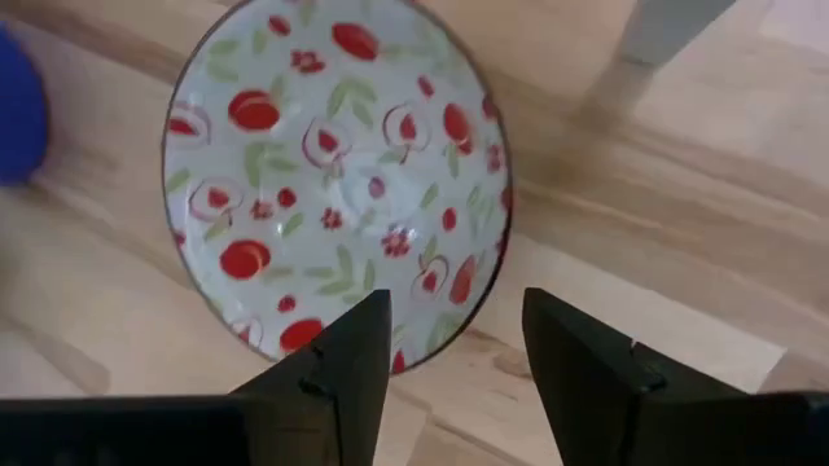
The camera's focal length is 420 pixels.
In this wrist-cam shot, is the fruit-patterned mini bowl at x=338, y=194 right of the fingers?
No

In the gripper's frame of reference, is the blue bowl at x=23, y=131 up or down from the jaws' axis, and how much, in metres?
Up by 0.029 metres

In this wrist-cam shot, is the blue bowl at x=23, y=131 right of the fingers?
No

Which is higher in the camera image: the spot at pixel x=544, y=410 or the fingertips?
The fingertips

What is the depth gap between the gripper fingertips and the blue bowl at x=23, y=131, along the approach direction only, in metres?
Approx. 0.135 metres

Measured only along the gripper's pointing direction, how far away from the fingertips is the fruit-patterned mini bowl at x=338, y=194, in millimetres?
Approx. 75 millimetres

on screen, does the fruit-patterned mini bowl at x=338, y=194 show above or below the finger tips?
Above

